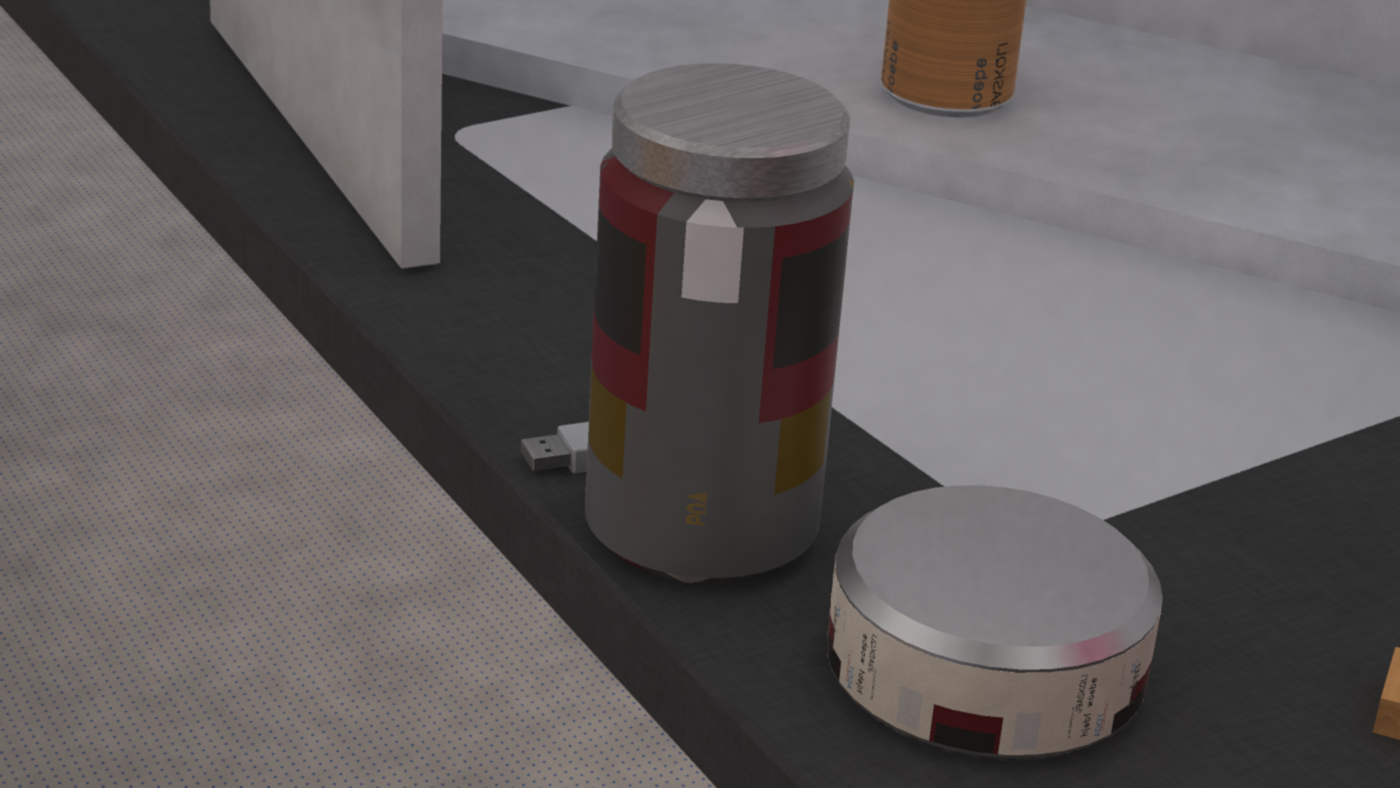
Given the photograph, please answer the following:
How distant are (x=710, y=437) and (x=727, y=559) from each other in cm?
3.9

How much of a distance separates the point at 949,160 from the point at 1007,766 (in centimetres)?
35.2

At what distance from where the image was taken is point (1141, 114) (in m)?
0.957

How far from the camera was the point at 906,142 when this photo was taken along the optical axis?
916 mm

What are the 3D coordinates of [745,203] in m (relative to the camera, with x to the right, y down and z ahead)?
(0.012, -0.049, 0.615)

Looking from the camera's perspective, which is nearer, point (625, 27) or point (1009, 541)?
point (1009, 541)

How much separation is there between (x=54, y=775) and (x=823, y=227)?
3.795 ft

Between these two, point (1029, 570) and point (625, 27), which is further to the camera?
point (625, 27)

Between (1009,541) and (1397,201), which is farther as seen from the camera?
(1397,201)

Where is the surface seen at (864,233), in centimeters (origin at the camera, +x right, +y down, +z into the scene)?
(6.0, -5.9, 88.3)

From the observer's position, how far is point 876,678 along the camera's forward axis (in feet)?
1.999

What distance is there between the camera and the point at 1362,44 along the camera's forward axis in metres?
1.001

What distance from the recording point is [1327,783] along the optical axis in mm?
609

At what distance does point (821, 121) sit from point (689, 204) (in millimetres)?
42

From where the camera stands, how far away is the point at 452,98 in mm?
973

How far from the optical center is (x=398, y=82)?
79.8 centimetres

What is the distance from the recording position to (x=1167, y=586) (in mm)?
685

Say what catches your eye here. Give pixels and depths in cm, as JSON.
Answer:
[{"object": "can", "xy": [992, 622], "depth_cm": 60.0}]
